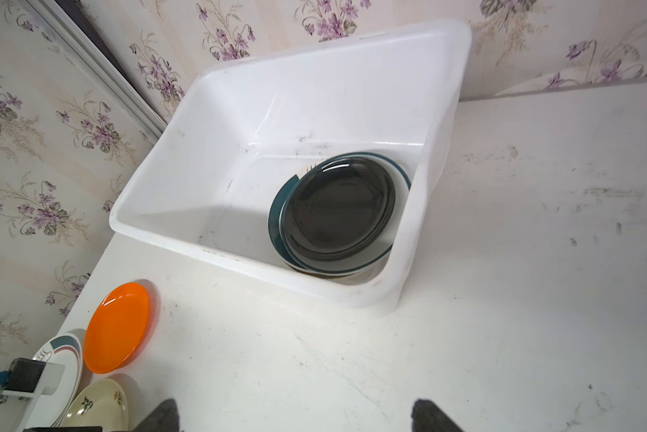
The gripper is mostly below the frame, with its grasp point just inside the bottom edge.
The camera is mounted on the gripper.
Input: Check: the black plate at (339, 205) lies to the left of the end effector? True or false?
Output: False
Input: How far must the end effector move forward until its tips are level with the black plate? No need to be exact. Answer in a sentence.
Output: Along where the gripper points, the separation between its tips and the black plate is 12 inches.
